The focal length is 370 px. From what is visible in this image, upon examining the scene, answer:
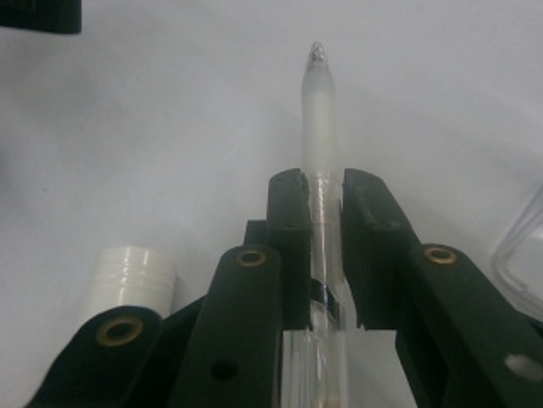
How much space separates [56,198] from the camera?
0.518 feet

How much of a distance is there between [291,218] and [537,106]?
132 mm

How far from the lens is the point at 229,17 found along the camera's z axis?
20.3cm

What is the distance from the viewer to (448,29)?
176mm

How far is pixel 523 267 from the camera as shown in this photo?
11.6cm

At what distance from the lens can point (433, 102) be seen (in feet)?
0.509

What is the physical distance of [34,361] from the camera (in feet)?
0.414

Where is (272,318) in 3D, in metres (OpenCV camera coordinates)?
(0.000, 0.018, 0.058)

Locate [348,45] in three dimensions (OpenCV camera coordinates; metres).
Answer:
(0.038, -0.079, 0.180)

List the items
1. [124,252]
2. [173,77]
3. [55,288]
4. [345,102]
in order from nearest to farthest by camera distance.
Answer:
[124,252] → [55,288] → [345,102] → [173,77]

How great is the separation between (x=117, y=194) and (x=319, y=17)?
13.5 cm

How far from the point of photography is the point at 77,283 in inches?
5.42

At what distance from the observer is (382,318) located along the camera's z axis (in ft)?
0.260

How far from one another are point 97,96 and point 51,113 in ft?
0.074

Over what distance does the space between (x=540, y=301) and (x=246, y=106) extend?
13.5cm

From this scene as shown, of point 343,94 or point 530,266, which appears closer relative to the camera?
point 530,266

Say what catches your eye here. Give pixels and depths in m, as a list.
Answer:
- pen (318, 111): 0.109 m

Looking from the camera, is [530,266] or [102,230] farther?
[102,230]
